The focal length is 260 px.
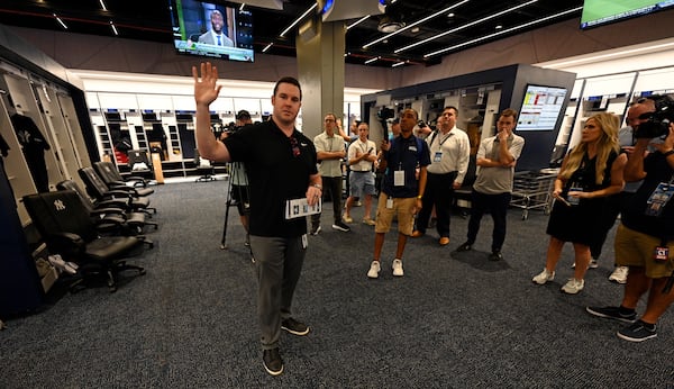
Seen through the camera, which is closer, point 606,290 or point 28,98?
point 606,290

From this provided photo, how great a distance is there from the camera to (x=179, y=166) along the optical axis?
8.81 meters

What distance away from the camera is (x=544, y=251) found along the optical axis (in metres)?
3.32

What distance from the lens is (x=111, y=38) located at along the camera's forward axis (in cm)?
738

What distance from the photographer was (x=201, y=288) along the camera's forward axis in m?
2.52

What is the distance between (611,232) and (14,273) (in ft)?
23.6

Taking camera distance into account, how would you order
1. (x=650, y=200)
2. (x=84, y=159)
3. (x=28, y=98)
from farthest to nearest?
(x=84, y=159) → (x=28, y=98) → (x=650, y=200)

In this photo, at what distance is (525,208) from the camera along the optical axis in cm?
454

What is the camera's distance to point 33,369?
1641mm

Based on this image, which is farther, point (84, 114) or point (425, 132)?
point (84, 114)

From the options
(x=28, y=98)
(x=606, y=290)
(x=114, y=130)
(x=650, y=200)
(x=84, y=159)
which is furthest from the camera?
(x=114, y=130)

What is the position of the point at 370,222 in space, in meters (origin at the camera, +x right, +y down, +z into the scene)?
(0.56, 0.46, 4.31)

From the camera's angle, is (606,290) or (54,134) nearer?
(606,290)

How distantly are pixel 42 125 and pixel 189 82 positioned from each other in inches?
208

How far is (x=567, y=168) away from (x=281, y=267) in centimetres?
257

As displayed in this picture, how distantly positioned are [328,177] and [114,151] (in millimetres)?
7633

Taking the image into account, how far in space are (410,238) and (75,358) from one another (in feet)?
11.6

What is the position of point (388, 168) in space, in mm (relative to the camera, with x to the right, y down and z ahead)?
(520, -269, 2598)

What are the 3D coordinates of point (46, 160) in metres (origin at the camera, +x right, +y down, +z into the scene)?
(-4.55, -0.54, 4.00)

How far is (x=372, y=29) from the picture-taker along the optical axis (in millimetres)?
7609

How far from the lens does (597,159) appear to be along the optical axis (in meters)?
2.03

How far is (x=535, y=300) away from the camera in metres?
2.33

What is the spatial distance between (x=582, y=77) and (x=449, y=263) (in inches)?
304
